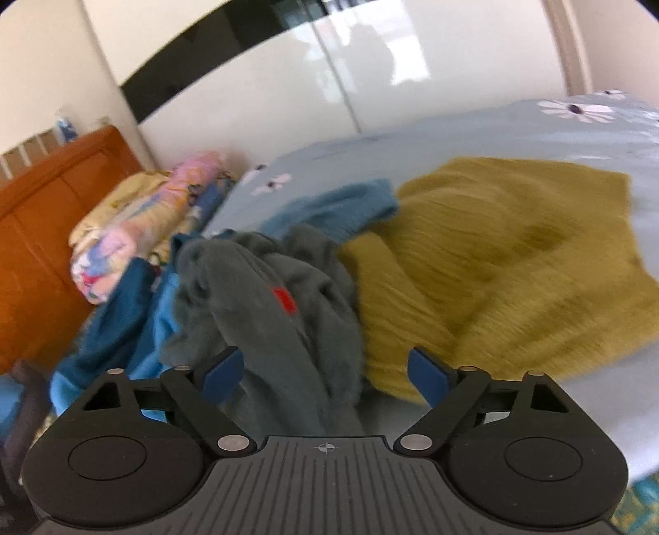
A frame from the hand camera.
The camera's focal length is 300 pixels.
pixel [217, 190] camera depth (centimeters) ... 109.8
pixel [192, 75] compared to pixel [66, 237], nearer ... pixel [66, 237]
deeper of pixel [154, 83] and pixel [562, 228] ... pixel [154, 83]
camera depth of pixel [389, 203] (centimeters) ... 29.8
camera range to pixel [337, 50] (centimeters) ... 104.0
